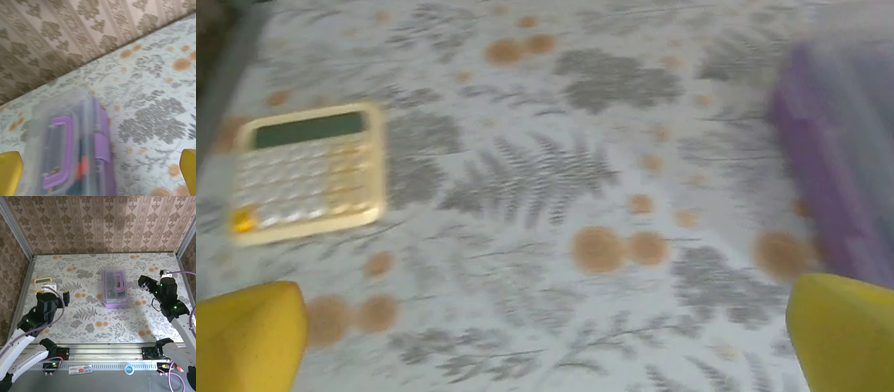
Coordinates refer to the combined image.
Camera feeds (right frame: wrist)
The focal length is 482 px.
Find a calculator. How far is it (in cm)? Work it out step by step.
Position in the image: (309, 172)
Edge pixels: (231, 185), (384, 160)
Size in pixels = √((384 - 231)² + (185 - 160)²) = 155 px
Real size ≈ 12.7 cm
Depth = focal length · real size / size in pixels = 482 · 12.7 / 155 = 39.5 cm
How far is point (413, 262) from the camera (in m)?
0.38
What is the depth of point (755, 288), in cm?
36.8
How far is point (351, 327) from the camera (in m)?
0.35
